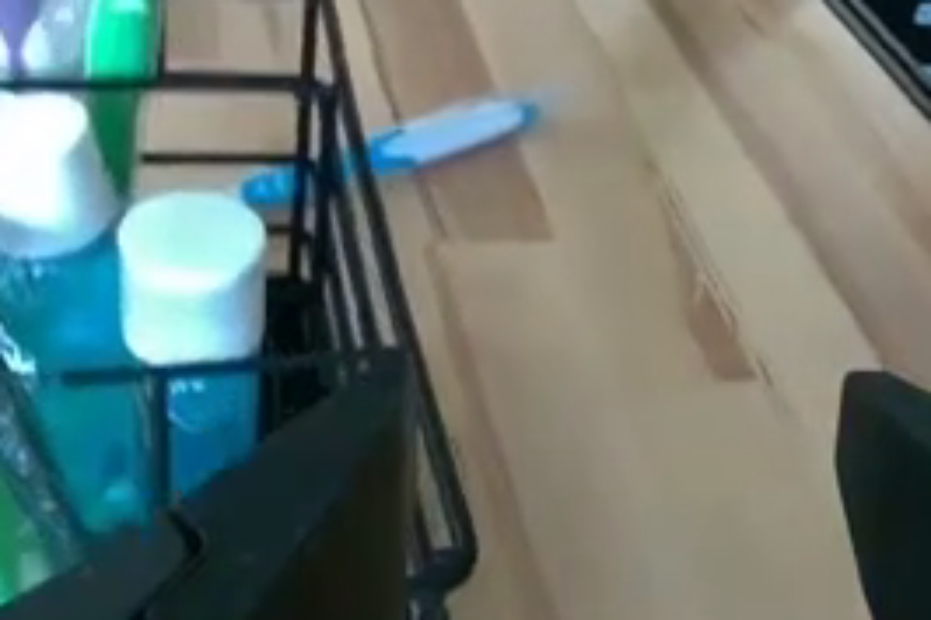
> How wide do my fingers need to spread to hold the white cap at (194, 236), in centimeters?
2.1 cm
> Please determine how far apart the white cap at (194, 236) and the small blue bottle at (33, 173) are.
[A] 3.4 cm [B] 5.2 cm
A
